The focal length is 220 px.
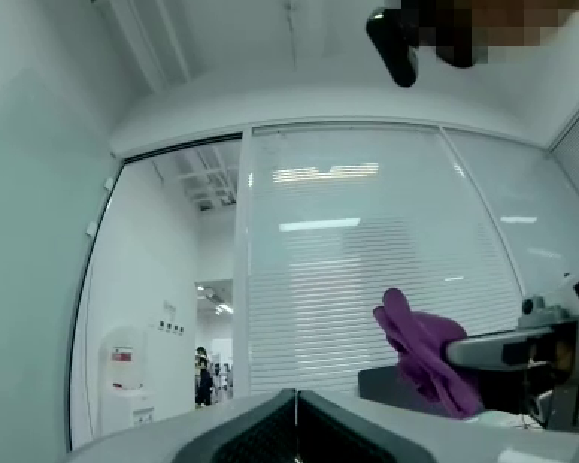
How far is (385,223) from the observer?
98.0 centimetres

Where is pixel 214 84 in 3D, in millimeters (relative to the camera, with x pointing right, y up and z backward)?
(-639, 1296, -1816)

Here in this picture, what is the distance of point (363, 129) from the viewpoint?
4.496 ft

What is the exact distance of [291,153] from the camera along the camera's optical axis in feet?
4.154

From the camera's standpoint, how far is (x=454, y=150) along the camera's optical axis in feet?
4.085

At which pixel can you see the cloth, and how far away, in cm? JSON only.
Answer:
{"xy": [424, 350], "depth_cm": 16.2}

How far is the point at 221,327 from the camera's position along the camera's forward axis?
3105mm

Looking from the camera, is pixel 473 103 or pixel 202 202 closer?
pixel 473 103

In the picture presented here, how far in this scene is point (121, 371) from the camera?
1.166 metres

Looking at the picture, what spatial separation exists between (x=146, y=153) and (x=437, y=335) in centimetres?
180.5

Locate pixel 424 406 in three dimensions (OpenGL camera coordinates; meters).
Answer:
(0.456, -0.559, -0.525)

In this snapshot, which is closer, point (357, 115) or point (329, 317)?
point (329, 317)

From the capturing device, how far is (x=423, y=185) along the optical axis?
1099 mm

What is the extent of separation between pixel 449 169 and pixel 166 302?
2.716 meters

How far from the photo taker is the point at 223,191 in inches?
125.23

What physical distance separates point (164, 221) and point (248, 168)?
5.630 ft

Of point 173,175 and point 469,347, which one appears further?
point 173,175
